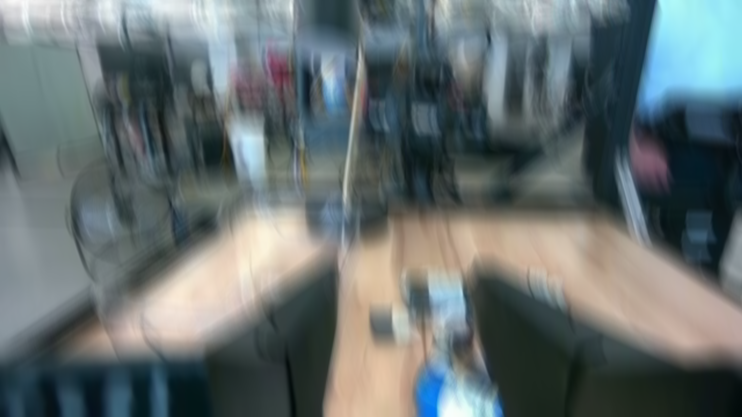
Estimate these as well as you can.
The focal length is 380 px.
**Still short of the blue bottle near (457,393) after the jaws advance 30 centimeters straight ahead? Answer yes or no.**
no

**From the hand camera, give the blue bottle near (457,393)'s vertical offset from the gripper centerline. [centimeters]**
down: 15.4 centimeters

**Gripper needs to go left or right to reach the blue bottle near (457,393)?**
right

